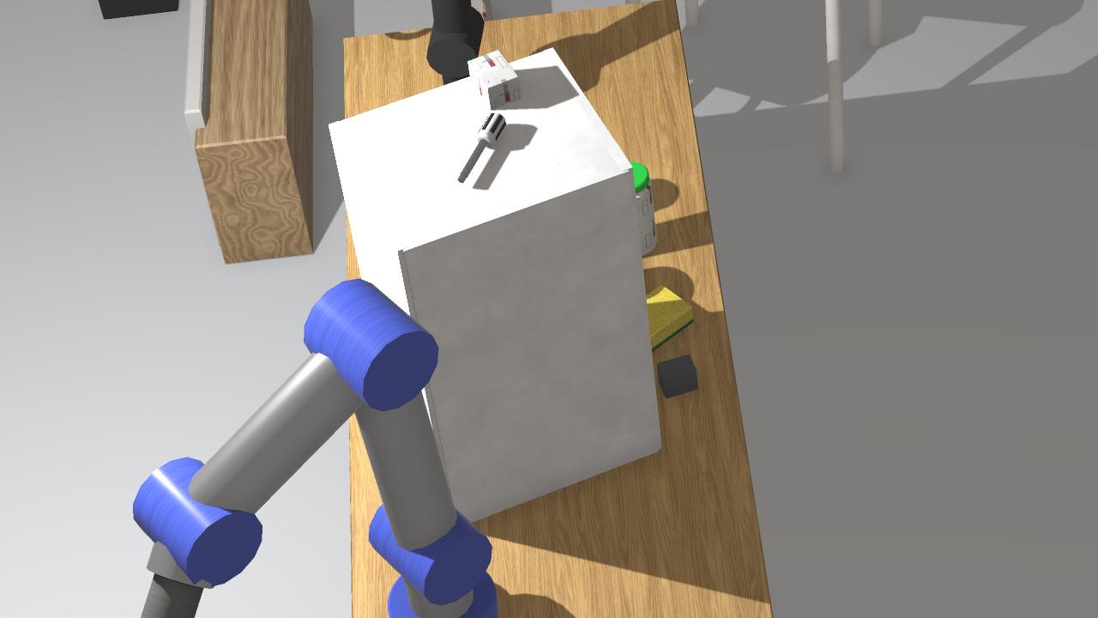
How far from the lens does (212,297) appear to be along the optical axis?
4.903 meters

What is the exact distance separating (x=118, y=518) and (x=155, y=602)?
4.931 feet

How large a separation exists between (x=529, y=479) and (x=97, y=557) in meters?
1.276

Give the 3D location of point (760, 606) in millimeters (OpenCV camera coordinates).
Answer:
(273, 384, 3339)

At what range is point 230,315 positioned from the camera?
4865 millimetres

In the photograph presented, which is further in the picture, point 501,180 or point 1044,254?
point 1044,254

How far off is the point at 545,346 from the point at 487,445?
173mm

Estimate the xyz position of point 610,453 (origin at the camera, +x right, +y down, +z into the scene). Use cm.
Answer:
(8.3, 19.6, 350.4)

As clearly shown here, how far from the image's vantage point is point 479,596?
335.1 centimetres

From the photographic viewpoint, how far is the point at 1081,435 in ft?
14.609

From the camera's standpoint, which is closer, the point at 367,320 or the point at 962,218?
the point at 367,320

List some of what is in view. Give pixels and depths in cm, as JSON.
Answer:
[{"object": "block", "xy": [677, 376], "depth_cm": 358.2}]

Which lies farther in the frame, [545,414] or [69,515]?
[69,515]

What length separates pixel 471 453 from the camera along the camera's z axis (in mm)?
3395

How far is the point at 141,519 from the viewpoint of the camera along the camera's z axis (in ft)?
10.141

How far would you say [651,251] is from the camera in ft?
12.509

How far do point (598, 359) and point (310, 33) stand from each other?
85.87 inches

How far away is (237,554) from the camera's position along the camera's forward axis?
308.0cm
